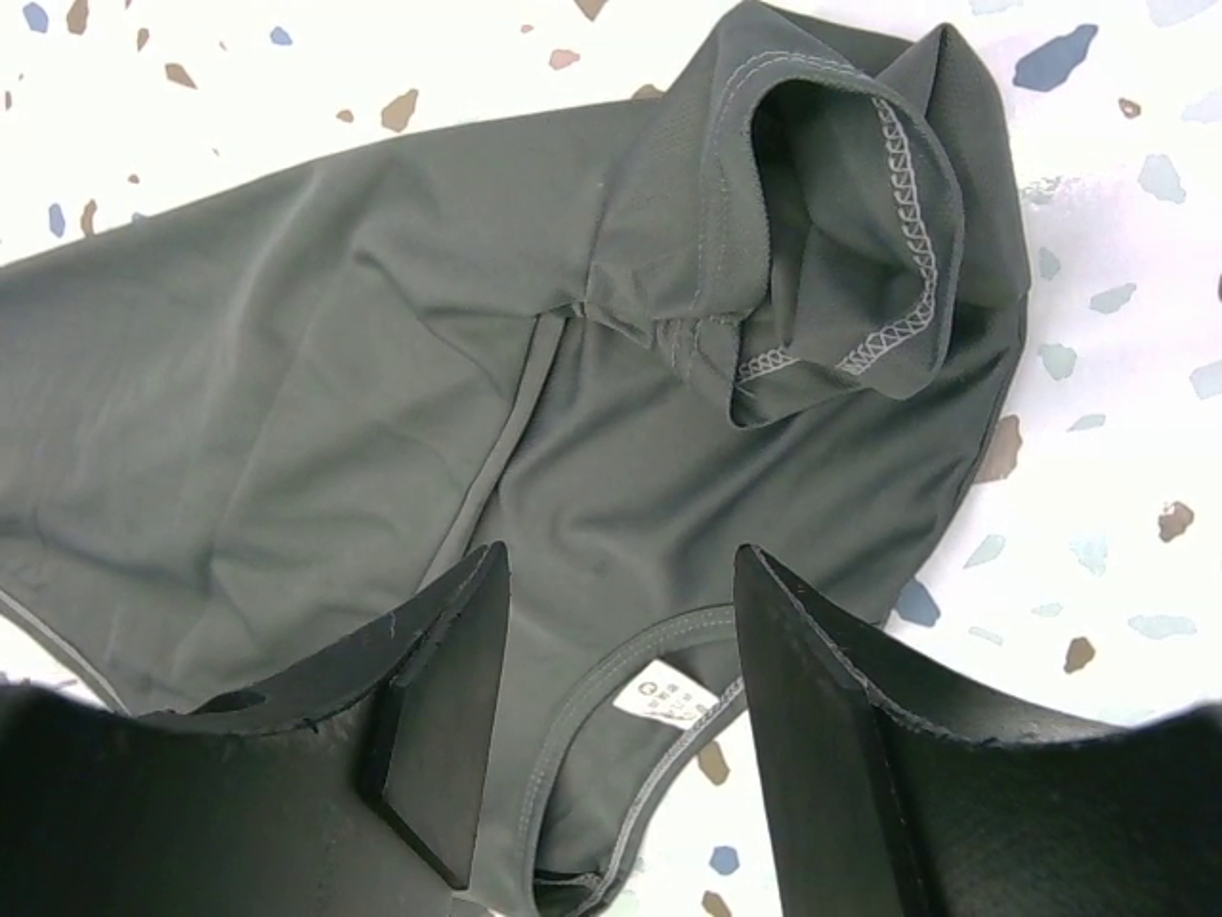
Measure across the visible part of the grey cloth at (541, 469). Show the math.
Actual span ~ 26.3 cm
Opposite edges: (422, 134), (658, 795)
Span in the image = sqrt((658 - 422)**2 + (795 - 134)**2) = 702 px
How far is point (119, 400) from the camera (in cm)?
35.6
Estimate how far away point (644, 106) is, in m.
0.228
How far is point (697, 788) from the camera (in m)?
0.292
